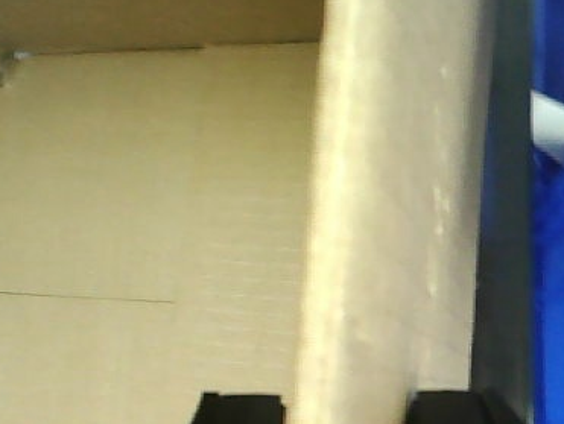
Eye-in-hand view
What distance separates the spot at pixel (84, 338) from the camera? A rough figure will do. 36 centimeters
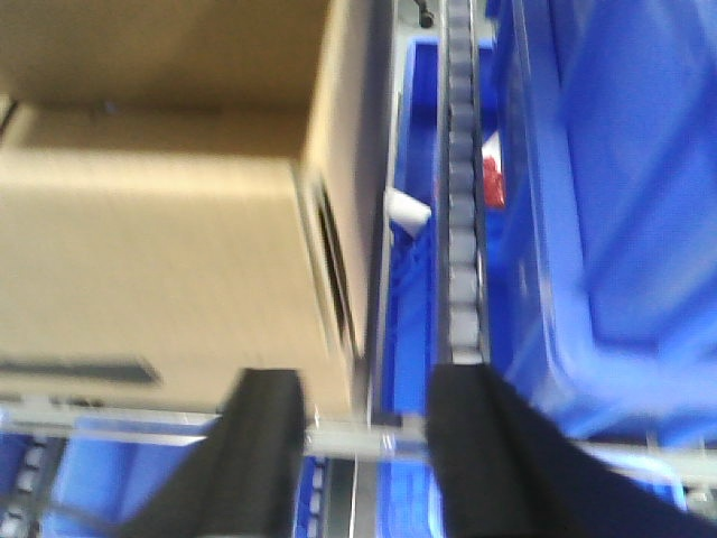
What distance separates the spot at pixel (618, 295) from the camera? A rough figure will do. 23 centimeters
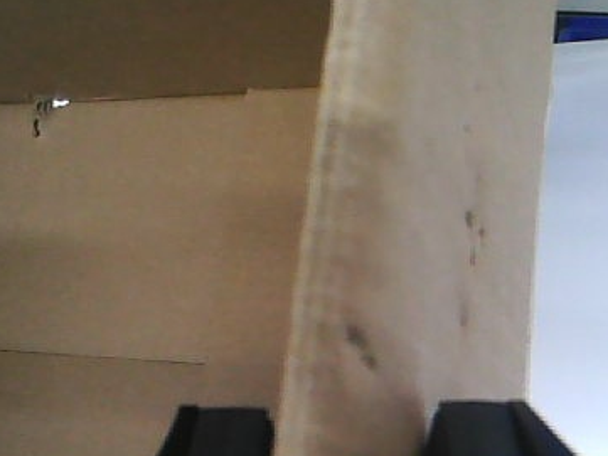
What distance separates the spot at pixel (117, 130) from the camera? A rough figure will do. 41 centimeters
